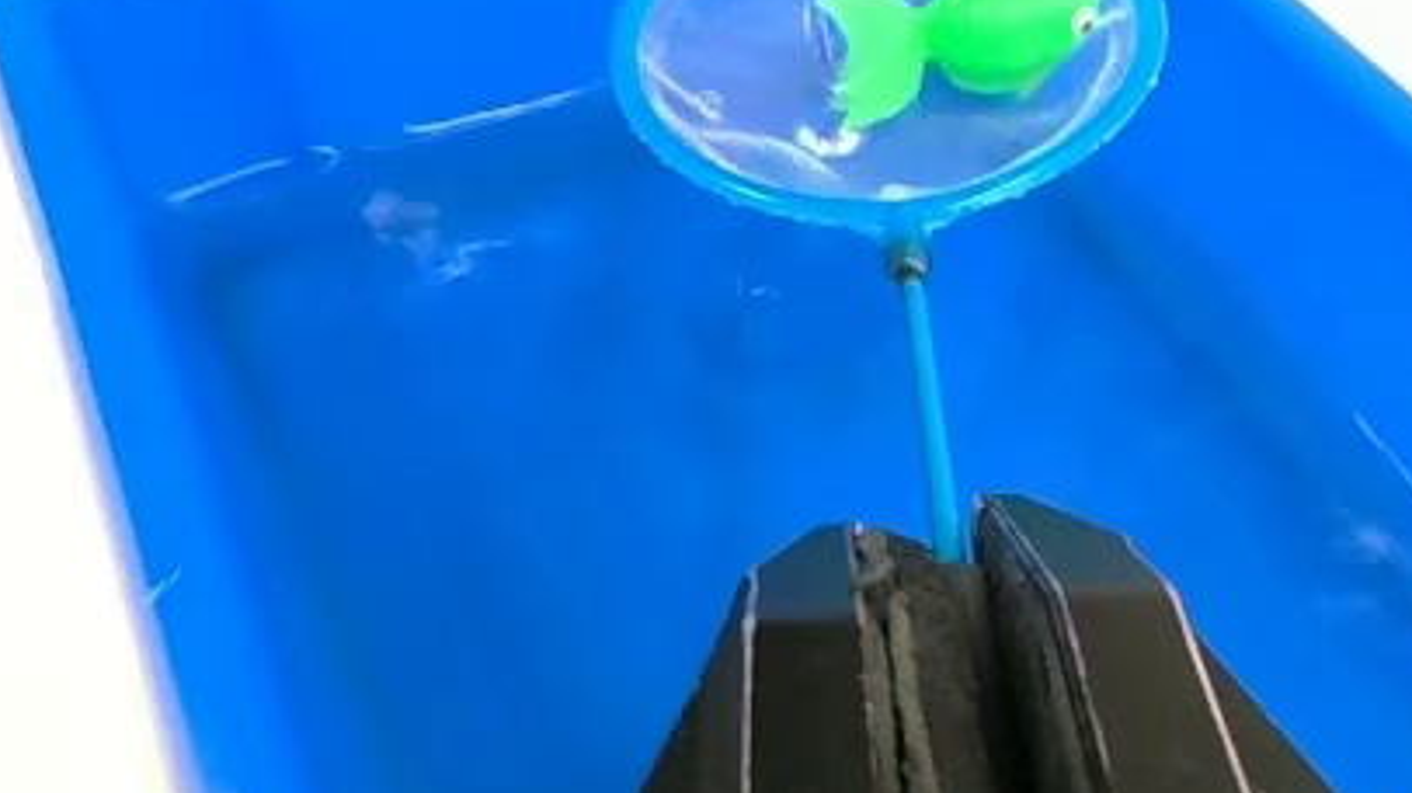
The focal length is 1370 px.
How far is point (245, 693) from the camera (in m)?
0.140
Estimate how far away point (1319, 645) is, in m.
0.206
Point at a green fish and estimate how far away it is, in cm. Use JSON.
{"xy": [999, 26], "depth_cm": 17.6}
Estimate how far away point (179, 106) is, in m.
0.228
